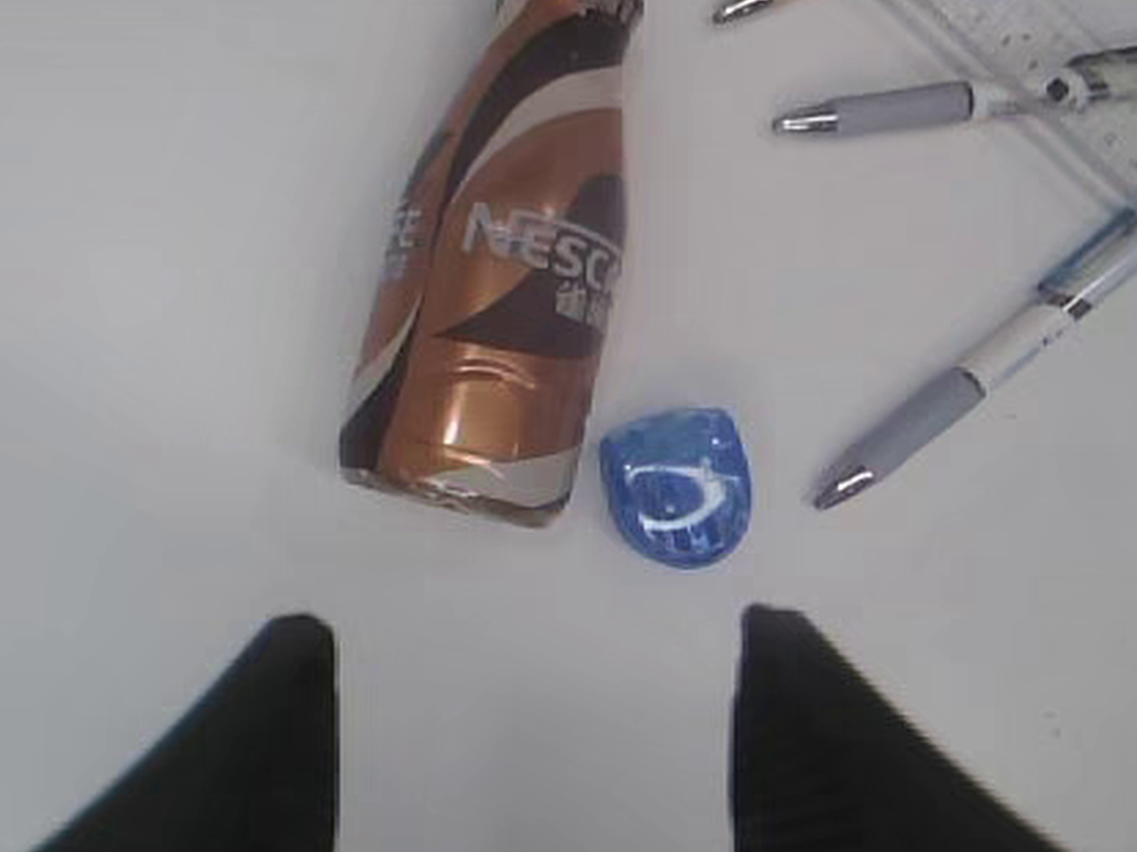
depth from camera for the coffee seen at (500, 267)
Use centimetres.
I'd estimate 30.7 centimetres.
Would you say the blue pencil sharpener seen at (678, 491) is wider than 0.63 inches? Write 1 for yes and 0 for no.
1
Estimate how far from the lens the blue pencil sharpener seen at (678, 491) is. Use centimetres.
Looks like 34.7 centimetres.
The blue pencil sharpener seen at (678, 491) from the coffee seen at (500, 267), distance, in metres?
~0.082 metres
